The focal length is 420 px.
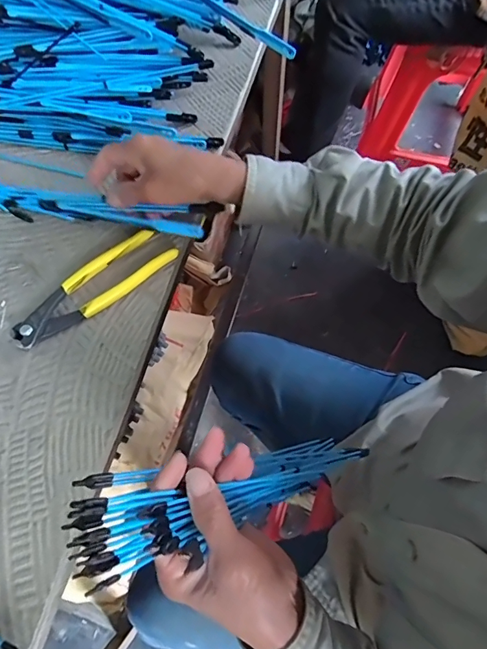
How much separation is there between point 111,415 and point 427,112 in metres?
1.46

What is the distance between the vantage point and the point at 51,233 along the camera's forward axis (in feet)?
1.42

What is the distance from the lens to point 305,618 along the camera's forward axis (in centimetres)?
26.3

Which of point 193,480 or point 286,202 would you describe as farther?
point 286,202

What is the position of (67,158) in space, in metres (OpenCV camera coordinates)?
(-0.196, -0.185, 0.470)

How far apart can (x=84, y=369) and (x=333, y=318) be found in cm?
85.8

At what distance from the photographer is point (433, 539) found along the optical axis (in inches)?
9.95

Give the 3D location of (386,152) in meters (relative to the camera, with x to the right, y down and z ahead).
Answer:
(0.407, -0.488, 1.194)

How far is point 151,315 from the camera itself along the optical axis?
1.307ft

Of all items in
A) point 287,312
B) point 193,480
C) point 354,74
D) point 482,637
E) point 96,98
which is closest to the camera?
point 482,637

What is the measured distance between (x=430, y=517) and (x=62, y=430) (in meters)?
0.29

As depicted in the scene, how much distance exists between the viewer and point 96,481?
9.89 inches

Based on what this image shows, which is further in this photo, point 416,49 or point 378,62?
point 378,62

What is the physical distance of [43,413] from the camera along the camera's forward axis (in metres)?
0.37

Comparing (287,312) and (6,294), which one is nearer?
(6,294)

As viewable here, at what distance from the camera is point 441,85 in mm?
1354

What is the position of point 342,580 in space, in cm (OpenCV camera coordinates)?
(10.5, 27.1, 44.6)

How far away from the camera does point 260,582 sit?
0.25m

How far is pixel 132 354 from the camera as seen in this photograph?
386 millimetres

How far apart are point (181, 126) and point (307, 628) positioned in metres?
0.47

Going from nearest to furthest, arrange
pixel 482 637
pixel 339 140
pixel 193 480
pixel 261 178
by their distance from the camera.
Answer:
pixel 482 637 → pixel 193 480 → pixel 261 178 → pixel 339 140

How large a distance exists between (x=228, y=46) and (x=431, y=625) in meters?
0.59

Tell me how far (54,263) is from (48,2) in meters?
0.28
